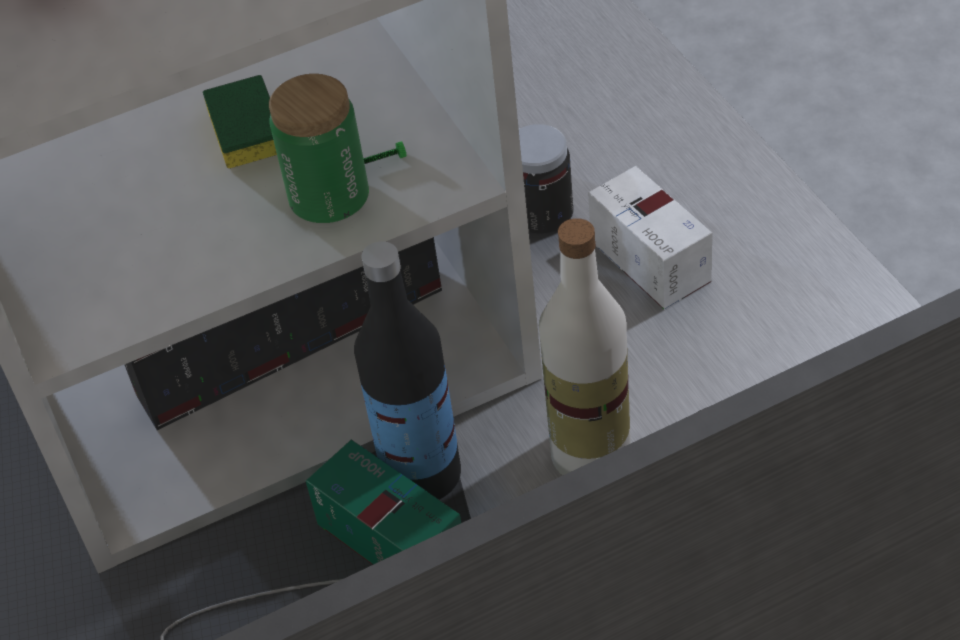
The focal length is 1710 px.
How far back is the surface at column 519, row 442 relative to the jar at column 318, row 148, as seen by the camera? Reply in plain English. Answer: Close to 0.23 metres.
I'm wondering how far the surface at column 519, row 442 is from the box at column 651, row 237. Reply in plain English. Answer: My estimate is 0.25 metres.
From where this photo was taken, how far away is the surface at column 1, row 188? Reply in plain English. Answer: I'd say 1.54 metres.
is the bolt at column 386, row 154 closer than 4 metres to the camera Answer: yes
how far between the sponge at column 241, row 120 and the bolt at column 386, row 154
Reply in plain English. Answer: About 0.14 metres, straight-line.
